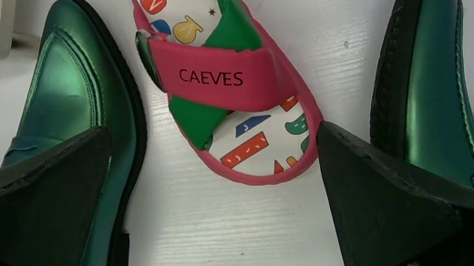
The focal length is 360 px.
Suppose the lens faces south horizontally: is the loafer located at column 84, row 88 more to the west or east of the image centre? East.
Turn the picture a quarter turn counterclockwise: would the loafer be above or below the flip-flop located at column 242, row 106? Below.
